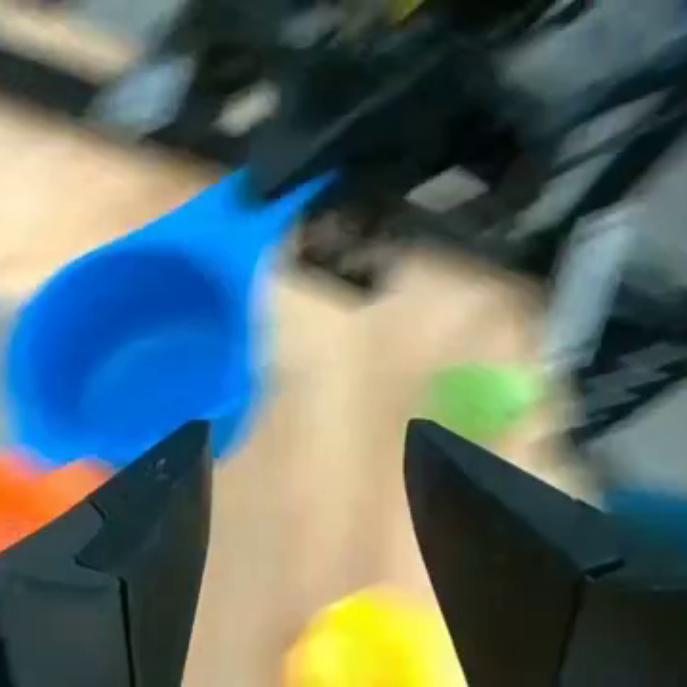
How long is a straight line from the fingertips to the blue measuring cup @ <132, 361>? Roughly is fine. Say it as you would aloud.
One hundred sixteen millimetres.
